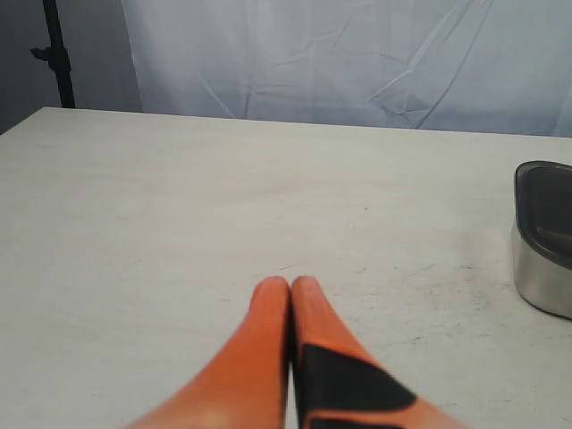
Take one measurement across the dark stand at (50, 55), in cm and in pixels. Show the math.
Real size ~ 4.9 cm
Edge pixels: (38, 58), (67, 52)
Size in pixels = sqrt((67 - 38)**2 + (58 - 52)**2) = 30 px
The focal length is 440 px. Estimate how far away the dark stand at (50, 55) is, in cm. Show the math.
Depth = focal length * real size / size in pixels = 440 * 4.9 / 30 = 71.9 cm
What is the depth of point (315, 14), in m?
0.68
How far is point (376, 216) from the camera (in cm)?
48.7
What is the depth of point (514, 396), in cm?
30.8
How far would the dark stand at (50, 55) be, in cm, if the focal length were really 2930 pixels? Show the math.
Depth = focal length * real size / size in pixels = 2930 * 4.9 / 30 = 478.6 cm
